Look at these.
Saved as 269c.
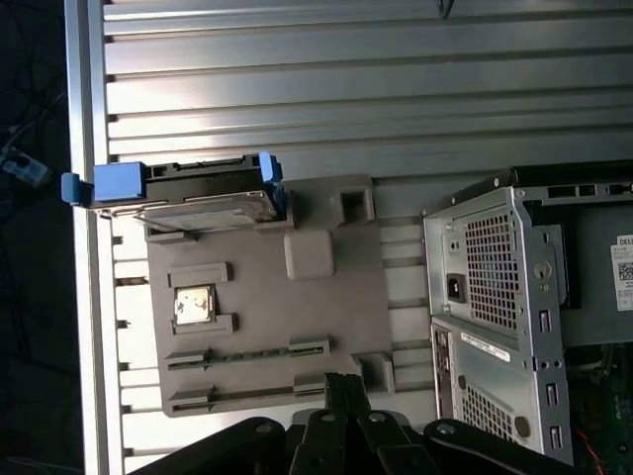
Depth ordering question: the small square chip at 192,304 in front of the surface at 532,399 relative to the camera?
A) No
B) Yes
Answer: A
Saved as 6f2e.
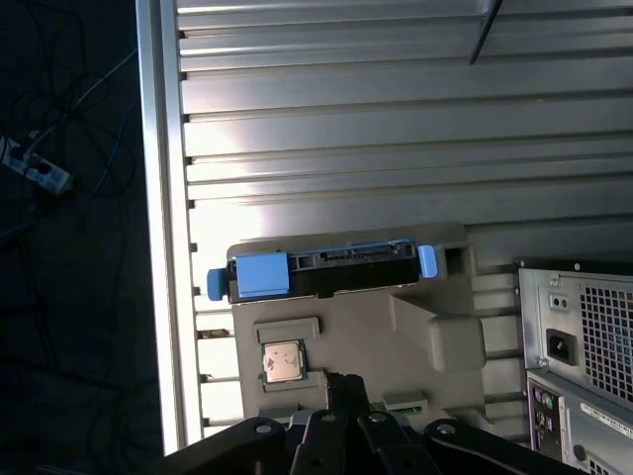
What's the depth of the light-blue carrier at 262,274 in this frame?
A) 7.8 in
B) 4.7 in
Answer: A
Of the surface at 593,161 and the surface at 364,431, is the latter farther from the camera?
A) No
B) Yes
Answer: A
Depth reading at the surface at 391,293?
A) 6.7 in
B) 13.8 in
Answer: B
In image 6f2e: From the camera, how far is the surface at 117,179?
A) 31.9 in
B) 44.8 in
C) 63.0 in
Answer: B
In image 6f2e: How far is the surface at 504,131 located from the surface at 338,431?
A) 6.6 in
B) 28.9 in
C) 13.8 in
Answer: C
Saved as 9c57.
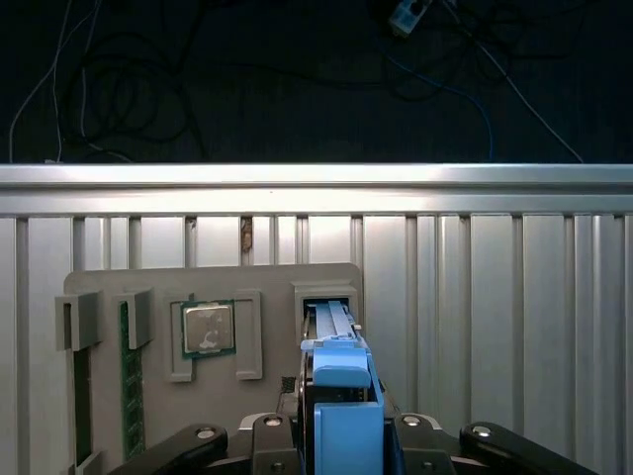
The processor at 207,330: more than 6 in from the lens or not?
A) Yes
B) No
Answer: A
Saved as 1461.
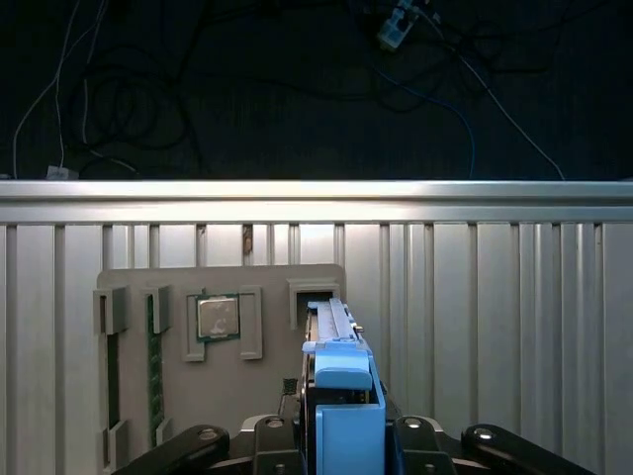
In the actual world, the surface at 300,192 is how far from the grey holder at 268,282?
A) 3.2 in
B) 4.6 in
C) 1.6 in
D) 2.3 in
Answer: A
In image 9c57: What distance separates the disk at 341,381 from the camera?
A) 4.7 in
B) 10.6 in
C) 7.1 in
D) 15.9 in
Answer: A
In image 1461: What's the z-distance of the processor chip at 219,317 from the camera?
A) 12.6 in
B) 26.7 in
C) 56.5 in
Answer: A
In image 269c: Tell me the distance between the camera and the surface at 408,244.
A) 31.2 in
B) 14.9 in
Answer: B
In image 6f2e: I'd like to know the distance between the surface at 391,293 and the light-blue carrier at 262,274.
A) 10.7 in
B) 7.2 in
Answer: B
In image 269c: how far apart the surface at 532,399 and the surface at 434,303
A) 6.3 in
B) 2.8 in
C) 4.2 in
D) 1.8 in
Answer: A
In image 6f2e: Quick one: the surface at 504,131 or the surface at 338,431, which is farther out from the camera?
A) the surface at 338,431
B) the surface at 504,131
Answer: B
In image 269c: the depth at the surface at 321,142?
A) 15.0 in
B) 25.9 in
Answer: A
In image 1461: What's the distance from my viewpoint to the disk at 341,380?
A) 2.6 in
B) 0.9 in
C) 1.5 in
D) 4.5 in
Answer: D
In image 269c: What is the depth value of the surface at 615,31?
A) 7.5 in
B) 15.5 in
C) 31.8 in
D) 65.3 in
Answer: B
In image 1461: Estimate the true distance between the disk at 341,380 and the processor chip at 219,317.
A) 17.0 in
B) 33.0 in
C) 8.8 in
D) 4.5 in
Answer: C
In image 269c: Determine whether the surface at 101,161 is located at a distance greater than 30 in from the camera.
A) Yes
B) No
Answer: B
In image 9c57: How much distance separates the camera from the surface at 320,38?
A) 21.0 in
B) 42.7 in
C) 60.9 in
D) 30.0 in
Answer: B
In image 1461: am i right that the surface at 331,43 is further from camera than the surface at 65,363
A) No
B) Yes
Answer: B
